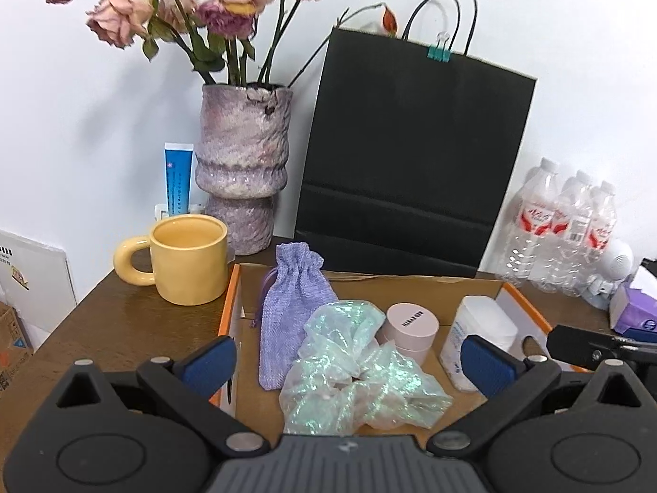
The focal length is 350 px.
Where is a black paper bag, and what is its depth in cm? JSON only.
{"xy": [414, 144], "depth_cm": 40.1}
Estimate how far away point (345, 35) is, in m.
0.356
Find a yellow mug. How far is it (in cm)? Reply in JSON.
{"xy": [198, 233], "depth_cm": 41.9}
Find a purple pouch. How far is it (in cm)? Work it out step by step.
Location: (301, 289)
Edge pixels: (274, 389), (313, 251)
Size in pixels = sqrt((313 - 274)^2 + (389 - 251)^2) = 143 px
Actual size ≈ 13.9 cm
Distance from the camera = focal length * actual size / size in pixels = 350 * 13.9 / 143 = 34.0 cm
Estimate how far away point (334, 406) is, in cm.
25.4
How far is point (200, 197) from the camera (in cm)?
51.3
